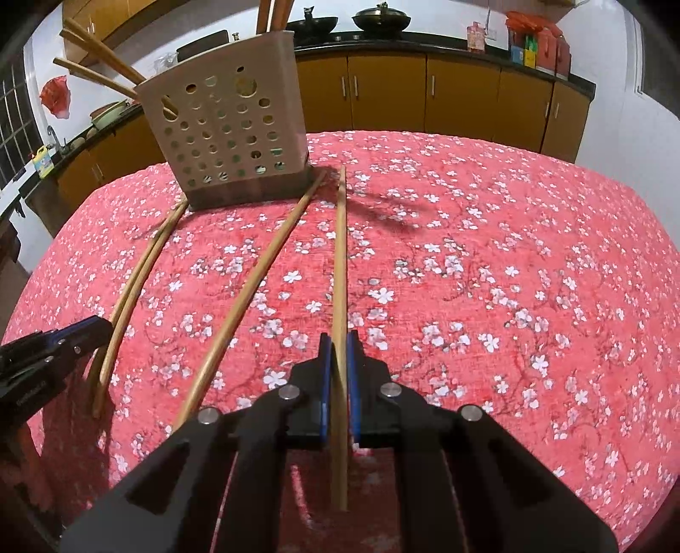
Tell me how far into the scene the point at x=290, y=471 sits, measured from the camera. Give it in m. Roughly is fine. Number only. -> 0.09
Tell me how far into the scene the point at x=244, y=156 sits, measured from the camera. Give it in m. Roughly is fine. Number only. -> 0.19
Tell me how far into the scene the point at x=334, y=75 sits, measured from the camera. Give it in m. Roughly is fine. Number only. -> 0.95
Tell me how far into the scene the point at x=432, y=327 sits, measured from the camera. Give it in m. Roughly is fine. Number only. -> 0.13
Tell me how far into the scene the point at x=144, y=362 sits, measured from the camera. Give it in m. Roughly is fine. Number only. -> 0.13
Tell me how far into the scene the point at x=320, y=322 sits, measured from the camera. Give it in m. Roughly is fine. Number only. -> 0.14
